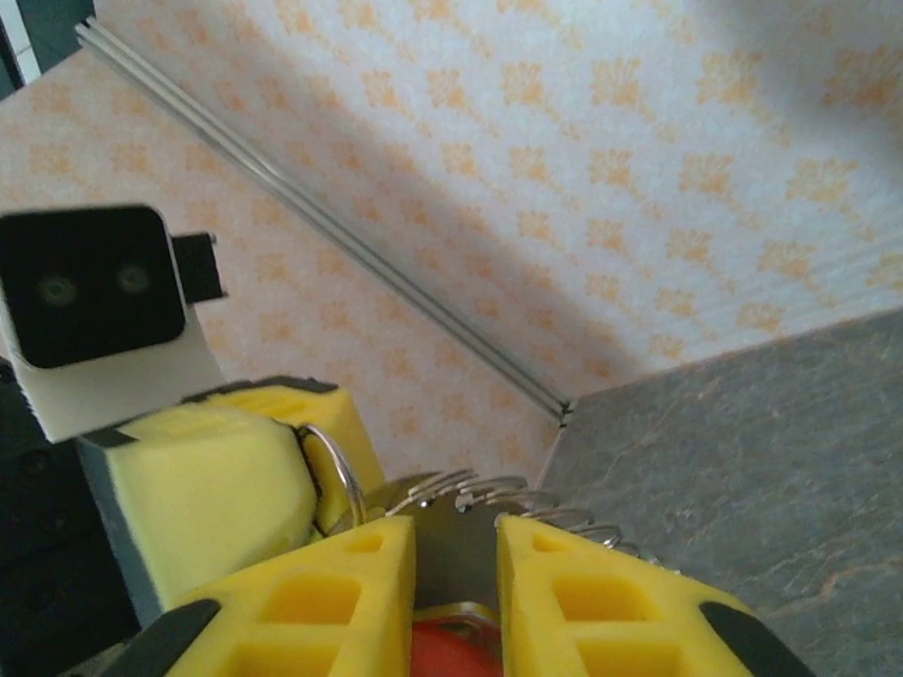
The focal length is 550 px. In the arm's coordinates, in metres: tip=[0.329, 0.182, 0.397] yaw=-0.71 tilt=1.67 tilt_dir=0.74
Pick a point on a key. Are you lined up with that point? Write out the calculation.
Key: pixel (459, 656)
Where the gripper would land if it went straight down: below the image
Error right in the image ≈ -0.012 m
Error up in the image ≈ -0.009 m (as if seen from straight overhead; perspective puts the point's pixel above the landing spot)
Image right, in the arm's axes = (cos(yaw), sin(yaw)) = (cos(-0.71), sin(-0.71)) = (0.758, -0.652)
Image up, in the arm's axes = (-sin(yaw), cos(yaw)) = (0.652, 0.758)
Move = error right × image right + error up × image up = -0.012 × (0.758, -0.652) + (-0.009) × (0.652, 0.758) = (-0.015, 0.001) m
Goal = tip + move = (0.329, 0.182) + (-0.015, 0.001) = (0.314, 0.183) m
Length of the move = √((-0.015)² + 0.001²) = 0.015 m
Lined up (within 0.02 m)? 0.015 < 0.02, so yes
